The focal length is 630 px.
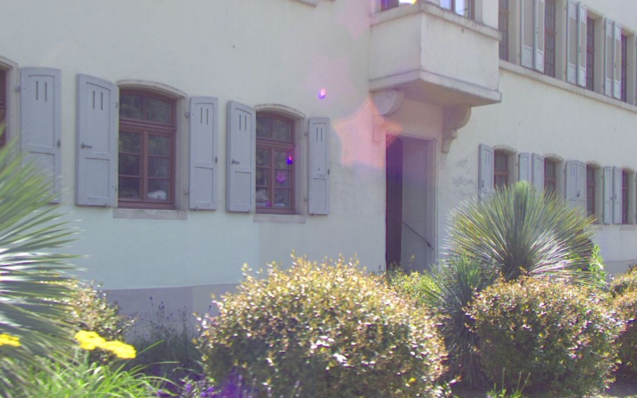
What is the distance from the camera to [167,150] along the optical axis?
8322 millimetres

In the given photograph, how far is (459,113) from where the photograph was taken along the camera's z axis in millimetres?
12118

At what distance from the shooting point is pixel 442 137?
1225 cm

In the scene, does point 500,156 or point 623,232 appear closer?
point 500,156

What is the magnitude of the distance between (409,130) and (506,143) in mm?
3302

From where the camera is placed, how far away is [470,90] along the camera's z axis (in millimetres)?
11165

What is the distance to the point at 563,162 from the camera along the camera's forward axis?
52.0 ft

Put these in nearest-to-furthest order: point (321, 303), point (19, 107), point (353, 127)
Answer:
point (19, 107)
point (321, 303)
point (353, 127)

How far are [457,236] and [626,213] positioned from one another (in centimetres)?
1415

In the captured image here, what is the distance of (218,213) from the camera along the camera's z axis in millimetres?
8514

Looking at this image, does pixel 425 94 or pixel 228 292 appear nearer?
pixel 228 292

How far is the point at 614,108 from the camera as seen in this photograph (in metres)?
17.8

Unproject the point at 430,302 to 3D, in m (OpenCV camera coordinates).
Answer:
(1.01, 0.91, 5.87)

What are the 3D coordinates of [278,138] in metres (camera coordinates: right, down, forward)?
(-0.62, -0.87, 9.53)

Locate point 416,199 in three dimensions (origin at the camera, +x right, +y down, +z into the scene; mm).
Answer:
(1868, 16, 12581)

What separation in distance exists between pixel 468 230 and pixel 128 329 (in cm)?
416

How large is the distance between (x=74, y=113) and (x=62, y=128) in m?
0.23

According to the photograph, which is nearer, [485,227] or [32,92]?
[485,227]

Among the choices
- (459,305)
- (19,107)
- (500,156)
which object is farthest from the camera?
(500,156)

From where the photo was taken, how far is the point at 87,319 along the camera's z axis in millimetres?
7083

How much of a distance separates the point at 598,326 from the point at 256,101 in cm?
509

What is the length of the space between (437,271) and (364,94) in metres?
5.29

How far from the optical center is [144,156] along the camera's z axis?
791 cm
